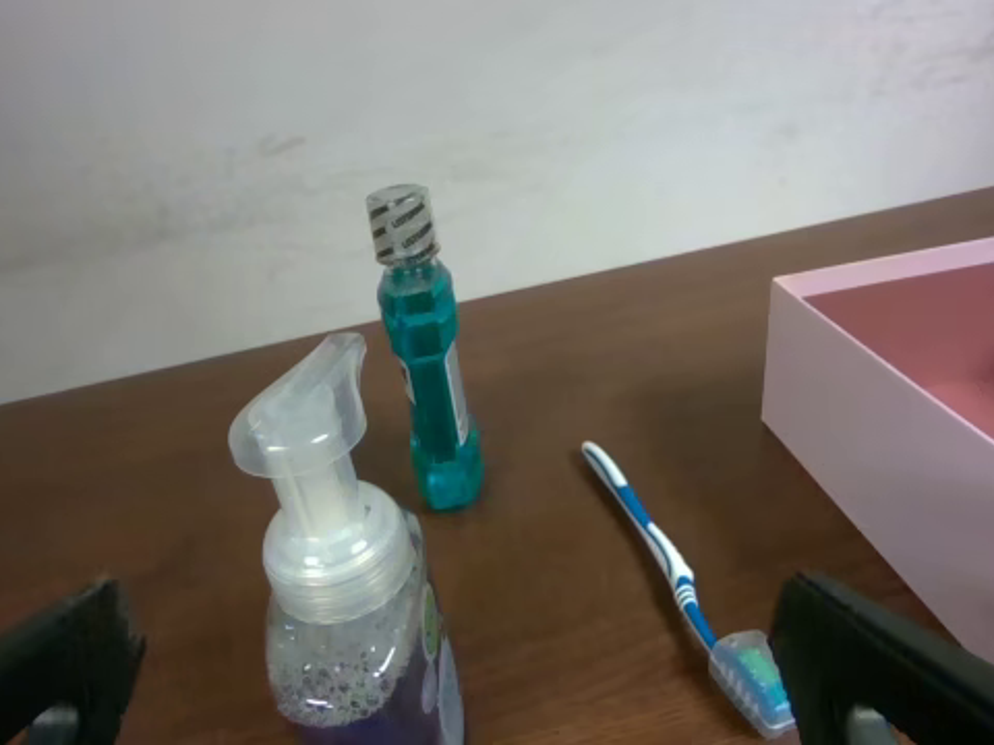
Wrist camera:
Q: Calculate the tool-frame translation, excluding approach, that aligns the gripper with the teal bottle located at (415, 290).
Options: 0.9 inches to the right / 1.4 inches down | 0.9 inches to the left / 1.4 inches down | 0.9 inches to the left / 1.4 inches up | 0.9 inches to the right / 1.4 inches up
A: 0.9 inches to the left / 1.4 inches down
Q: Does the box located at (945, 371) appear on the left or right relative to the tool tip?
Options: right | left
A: right
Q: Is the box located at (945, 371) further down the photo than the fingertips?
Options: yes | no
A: no
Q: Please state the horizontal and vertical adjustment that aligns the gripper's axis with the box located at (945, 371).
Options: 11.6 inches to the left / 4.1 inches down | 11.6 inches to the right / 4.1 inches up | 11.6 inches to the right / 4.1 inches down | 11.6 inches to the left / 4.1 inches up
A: 11.6 inches to the right / 4.1 inches down
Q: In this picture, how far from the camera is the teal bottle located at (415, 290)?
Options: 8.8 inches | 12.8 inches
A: 12.8 inches
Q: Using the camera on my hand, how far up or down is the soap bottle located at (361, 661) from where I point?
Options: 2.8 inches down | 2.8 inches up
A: 2.8 inches down
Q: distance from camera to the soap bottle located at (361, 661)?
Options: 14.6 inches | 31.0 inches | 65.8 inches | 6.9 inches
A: 6.9 inches
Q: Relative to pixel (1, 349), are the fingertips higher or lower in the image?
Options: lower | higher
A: lower
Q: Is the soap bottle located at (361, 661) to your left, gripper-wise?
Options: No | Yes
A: Yes
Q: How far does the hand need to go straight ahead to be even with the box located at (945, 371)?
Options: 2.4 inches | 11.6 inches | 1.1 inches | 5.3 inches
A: 11.6 inches
